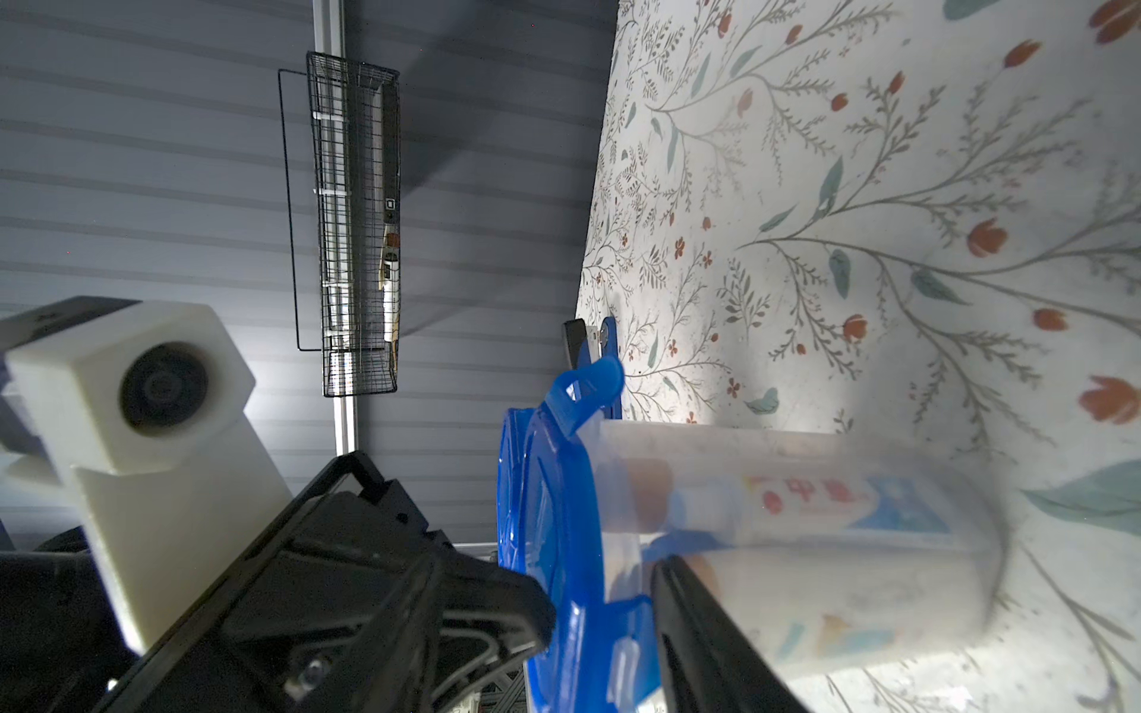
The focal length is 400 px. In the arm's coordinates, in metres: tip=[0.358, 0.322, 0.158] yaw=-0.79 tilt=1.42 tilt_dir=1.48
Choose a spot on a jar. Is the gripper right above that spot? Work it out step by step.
Jar: pixel (803, 555)
Going straight down, the gripper lands at: (839, 573)
Error right in the picture ≈ -0.002 m
Error up in the picture ≈ 0.005 m
Picture right, in the arm's axes = (cos(yaw), sin(yaw)) = (cos(-0.79), sin(-0.79)) = (0.704, -0.710)
Picture up, in the arm's axes = (-sin(yaw), cos(yaw)) = (0.710, 0.704)
Move = error right · picture right + error up · picture up = -0.002 · (0.704, -0.710) + 0.005 · (0.710, 0.704) = (0.002, 0.005) m
Target = tip + move = (0.358, 0.322) + (0.002, 0.005) = (0.360, 0.327) m
Distance to move = √(0.002² + 0.005²) = 0.005 m
Lined up (within 0.02 m)? 0.005 < 0.02, so yes
